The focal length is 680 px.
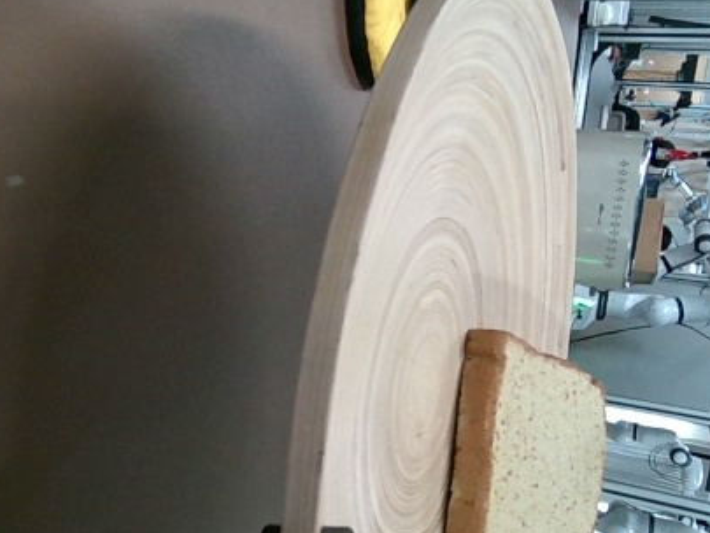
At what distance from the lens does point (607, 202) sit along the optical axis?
3.430ft

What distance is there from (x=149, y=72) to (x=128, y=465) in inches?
5.40

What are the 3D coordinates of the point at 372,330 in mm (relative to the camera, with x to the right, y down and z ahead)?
(5, 19, 198)

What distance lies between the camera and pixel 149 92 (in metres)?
0.230

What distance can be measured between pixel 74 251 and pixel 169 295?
0.171 ft

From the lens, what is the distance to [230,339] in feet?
0.975

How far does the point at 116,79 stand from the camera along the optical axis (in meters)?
0.215

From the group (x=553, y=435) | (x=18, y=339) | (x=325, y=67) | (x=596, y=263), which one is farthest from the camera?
(x=596, y=263)

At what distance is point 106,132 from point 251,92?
9.0cm

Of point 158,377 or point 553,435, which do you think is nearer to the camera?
point 158,377

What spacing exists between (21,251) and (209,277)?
96 mm

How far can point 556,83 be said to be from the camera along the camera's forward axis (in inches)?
11.53

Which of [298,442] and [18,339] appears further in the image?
[18,339]

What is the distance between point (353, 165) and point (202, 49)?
0.456ft

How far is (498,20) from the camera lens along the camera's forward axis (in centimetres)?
23.0

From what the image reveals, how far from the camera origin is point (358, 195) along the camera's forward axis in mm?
138

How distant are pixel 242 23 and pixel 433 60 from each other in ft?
0.401

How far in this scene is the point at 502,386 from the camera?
285 mm

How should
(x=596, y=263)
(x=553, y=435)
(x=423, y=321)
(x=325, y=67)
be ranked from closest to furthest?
(x=423, y=321), (x=553, y=435), (x=325, y=67), (x=596, y=263)

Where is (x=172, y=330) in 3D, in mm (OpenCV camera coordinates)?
(-69, 25, 257)

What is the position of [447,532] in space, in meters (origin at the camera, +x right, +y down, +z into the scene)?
(0.039, 0.113, 0.282)

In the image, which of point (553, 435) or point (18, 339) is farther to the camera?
point (553, 435)

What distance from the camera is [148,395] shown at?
0.247 metres
